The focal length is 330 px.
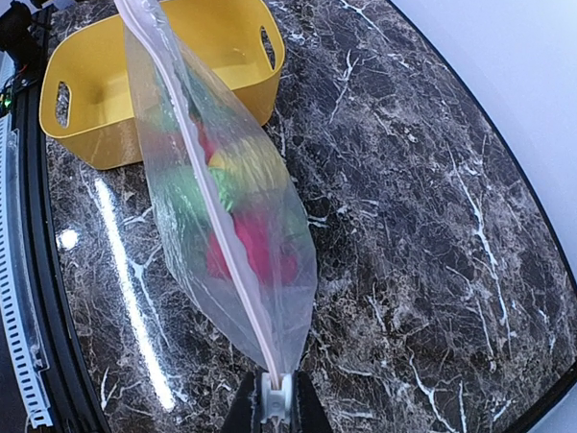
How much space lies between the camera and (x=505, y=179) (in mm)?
451

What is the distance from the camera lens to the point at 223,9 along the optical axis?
0.416m

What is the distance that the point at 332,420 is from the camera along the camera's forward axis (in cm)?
33.1

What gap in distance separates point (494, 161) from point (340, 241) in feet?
0.993

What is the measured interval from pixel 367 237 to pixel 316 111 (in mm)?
196

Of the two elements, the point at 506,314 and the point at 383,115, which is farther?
the point at 383,115

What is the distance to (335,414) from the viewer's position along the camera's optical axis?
0.333m

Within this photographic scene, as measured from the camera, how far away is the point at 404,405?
339 millimetres

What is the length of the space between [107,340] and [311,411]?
0.369m

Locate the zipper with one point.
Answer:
(214,216)

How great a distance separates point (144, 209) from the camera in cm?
39.8

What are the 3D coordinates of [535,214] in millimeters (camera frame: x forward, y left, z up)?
(434, -403, 4)

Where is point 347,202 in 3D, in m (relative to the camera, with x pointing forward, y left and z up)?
(0.419, -0.075, 0.018)

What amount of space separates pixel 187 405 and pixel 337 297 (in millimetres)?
220

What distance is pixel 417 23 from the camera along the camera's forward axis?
56.8 centimetres

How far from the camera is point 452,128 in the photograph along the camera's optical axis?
473 millimetres

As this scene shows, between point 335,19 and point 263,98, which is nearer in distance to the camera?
point 263,98
